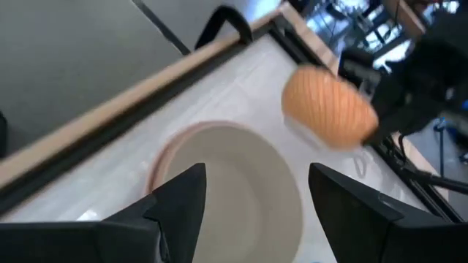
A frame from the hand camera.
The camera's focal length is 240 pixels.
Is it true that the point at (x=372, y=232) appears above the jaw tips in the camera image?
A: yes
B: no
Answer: B: no
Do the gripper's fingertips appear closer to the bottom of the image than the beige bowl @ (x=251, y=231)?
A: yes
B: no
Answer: B: no
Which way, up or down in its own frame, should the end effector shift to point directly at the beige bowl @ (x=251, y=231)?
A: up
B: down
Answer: B: down
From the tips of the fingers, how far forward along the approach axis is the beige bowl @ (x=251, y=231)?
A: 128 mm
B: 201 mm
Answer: A: 128 mm
